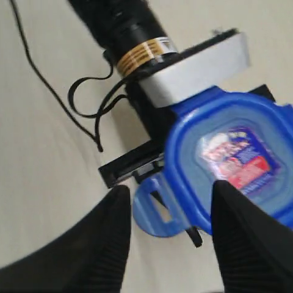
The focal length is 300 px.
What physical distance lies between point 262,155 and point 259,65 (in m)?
0.295

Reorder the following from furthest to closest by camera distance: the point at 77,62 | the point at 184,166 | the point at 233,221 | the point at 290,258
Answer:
the point at 77,62
the point at 184,166
the point at 233,221
the point at 290,258

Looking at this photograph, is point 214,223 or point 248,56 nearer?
point 214,223

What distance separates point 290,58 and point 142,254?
1.166 feet

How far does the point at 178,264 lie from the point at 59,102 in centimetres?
25.4

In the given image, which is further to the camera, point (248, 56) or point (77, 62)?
point (77, 62)

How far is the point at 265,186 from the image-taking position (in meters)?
0.188

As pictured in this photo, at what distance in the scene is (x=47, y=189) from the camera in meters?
0.368

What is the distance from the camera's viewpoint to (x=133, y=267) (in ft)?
1.115

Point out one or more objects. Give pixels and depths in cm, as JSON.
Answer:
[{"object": "blue lid", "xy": [242, 161], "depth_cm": 19.3}]

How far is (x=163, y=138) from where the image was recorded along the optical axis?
0.244 meters

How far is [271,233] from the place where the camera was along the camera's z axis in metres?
0.076

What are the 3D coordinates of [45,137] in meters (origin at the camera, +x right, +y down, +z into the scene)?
(-0.129, -0.012, 0.393)

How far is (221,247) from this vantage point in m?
0.106

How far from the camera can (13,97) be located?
0.415 meters

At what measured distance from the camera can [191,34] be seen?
18.19 inches

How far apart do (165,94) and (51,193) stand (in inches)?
8.99

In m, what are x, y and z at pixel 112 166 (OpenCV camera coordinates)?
(-0.030, 0.017, 0.266)
